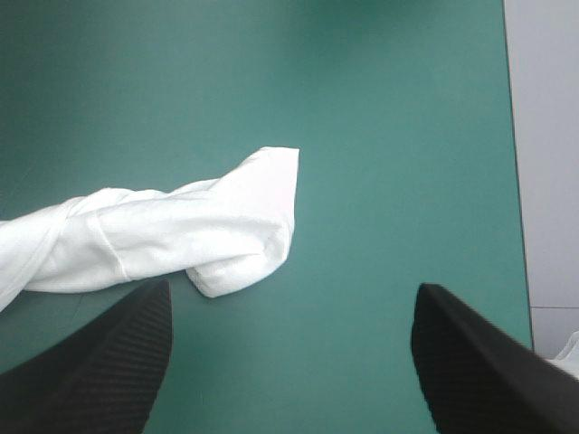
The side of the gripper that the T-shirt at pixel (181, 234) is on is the left.
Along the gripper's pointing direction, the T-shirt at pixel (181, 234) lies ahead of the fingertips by 18.2 centimeters.
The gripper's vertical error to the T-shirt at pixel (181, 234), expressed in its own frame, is 6.3 centimeters down.
